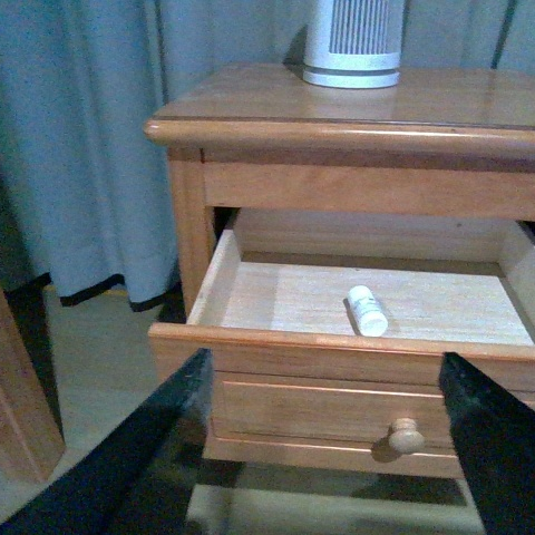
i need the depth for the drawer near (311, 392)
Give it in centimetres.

It's roughly 31.5 cm from the lens.

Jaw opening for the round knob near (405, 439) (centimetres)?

I'd estimate 2.3 cm.

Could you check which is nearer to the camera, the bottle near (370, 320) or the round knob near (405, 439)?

Pretty sure it's the round knob.

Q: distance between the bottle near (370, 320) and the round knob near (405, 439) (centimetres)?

Roughly 13.6 cm in a straight line.

